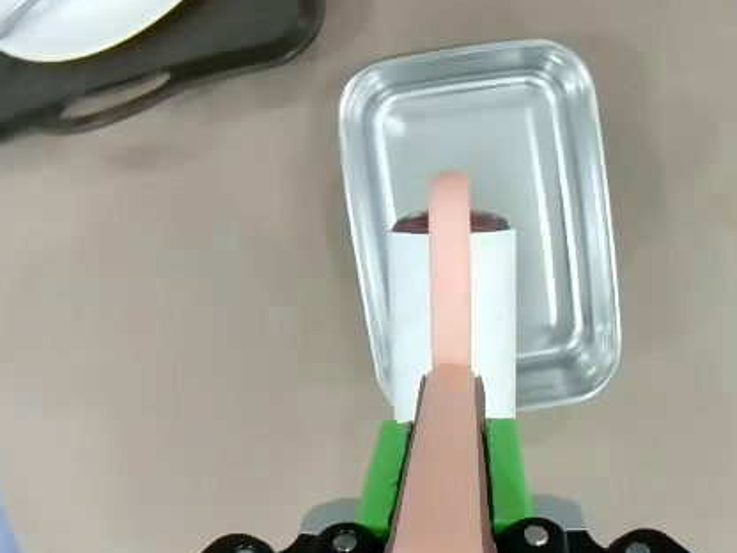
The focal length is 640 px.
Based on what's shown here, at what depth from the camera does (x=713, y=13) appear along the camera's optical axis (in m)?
0.322

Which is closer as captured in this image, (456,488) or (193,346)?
(456,488)

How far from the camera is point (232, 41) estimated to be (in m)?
0.366

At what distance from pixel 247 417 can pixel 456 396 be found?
0.276 m

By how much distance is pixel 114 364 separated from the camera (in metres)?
0.414

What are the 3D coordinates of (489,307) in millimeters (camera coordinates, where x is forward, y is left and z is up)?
(199, -38, -10)

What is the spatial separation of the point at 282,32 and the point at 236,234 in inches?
4.86

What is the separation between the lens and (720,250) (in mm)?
344

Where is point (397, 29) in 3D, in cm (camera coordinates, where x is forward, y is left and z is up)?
(35.2, -1.5, 14.2)

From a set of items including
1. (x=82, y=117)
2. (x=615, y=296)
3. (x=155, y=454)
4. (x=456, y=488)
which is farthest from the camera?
(x=155, y=454)

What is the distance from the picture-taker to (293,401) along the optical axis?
1.305 ft

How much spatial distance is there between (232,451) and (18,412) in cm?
18.0

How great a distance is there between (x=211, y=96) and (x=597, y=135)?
22.6 centimetres

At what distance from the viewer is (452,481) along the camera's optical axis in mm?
124

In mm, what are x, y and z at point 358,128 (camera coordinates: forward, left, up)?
(322, 6, 75)

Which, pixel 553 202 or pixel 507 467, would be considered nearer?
pixel 507 467

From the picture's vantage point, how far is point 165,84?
35.4 centimetres

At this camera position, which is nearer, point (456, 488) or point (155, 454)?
point (456, 488)

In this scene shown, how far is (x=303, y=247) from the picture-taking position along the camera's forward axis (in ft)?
1.250

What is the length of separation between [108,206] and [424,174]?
20.4 centimetres

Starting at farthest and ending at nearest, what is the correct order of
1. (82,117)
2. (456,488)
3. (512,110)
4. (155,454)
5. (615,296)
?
(155,454)
(82,117)
(512,110)
(615,296)
(456,488)

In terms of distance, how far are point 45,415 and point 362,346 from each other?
249 millimetres

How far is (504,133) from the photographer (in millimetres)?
352
